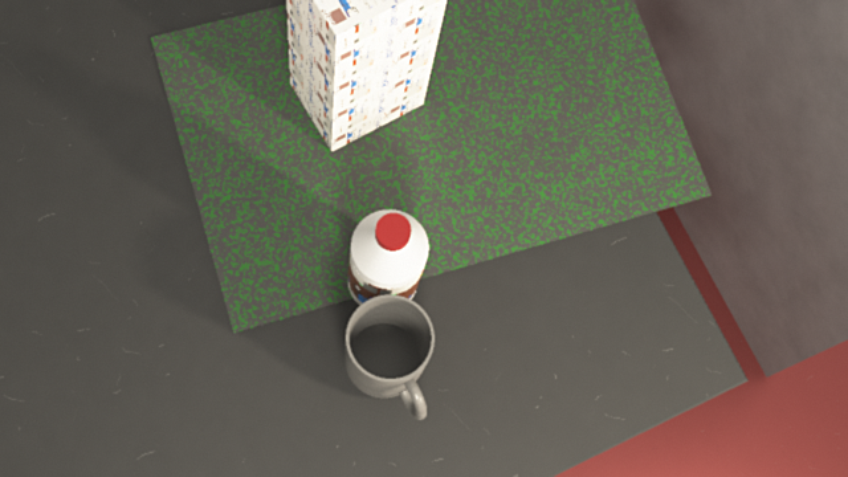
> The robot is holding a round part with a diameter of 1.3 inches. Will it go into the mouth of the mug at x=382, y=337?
yes
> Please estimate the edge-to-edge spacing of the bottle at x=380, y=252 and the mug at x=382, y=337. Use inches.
0.2
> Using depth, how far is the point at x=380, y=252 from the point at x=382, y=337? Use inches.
5.7
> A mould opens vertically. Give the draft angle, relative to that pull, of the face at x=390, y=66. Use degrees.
0
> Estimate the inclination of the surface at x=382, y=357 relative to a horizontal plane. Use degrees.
0
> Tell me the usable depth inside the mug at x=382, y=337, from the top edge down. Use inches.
3.8
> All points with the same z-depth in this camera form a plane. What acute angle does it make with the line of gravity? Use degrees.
73
